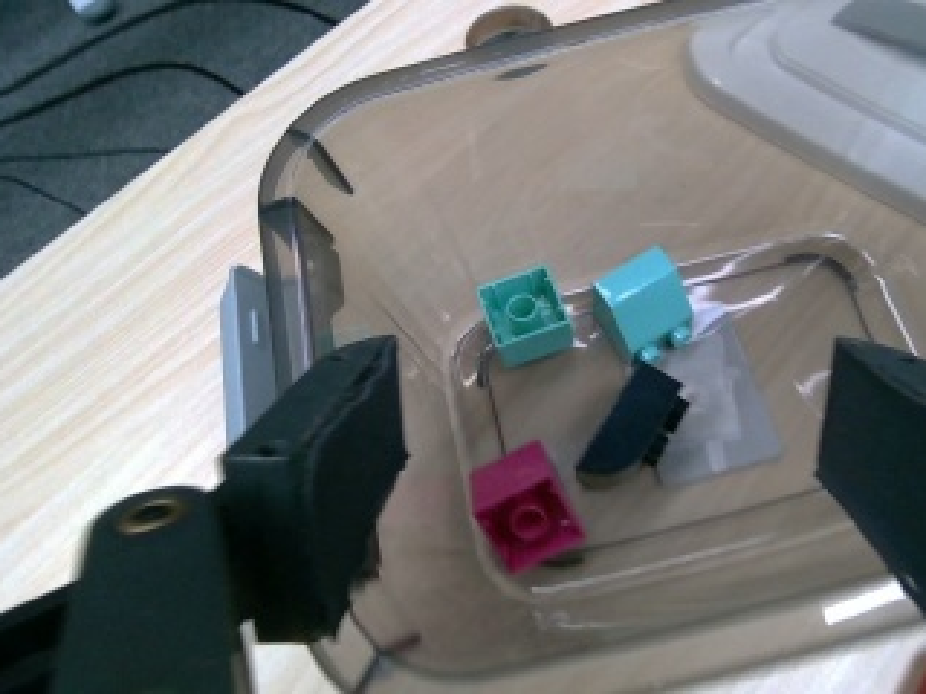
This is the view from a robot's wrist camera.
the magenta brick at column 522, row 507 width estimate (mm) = 32
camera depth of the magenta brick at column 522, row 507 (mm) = 228
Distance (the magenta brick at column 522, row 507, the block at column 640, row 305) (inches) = 3.6
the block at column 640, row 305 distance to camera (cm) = 25.1
